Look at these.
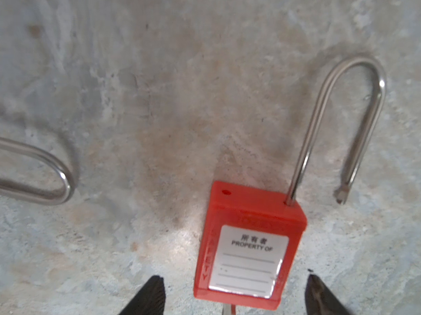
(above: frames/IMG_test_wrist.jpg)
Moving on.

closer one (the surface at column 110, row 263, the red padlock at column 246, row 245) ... The red padlock at column 246, row 245
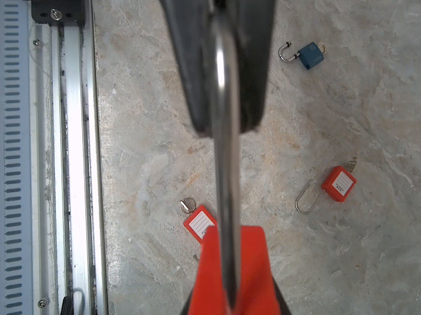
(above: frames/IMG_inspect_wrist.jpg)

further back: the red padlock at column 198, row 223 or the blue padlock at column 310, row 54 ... The blue padlock
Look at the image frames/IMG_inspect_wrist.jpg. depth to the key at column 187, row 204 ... 14.4in
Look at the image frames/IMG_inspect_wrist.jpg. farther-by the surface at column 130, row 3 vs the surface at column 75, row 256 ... 2.3in
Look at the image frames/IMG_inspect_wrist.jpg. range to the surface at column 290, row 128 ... 15.7in
